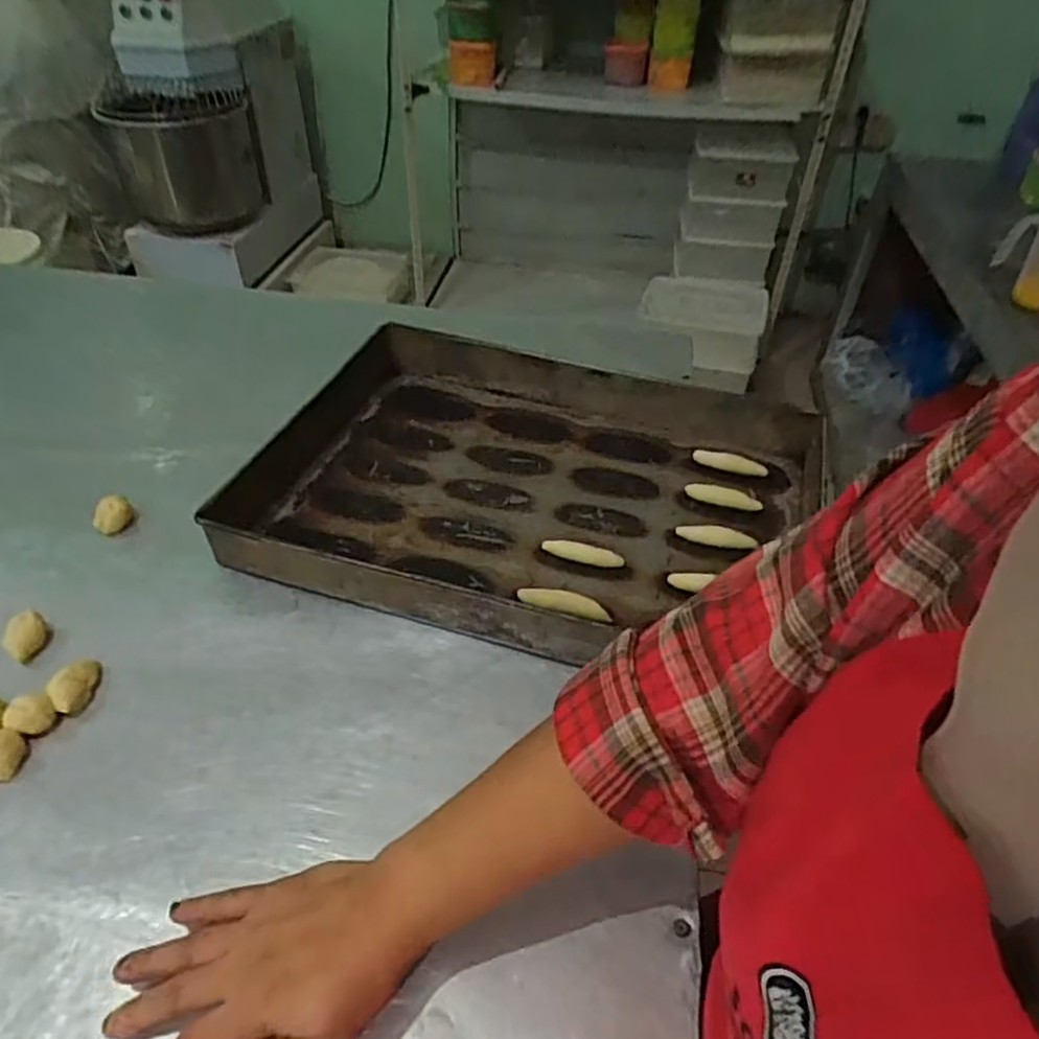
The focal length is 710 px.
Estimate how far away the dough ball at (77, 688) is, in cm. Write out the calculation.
Edge pixels: (45, 687), (99, 687)
True size ≈ 4.0 cm
Size in the image = 99 - 45 = 54 px
Distance = focal length * true size / size in the image = 710 * 4.0 / 54 = 52.6 cm
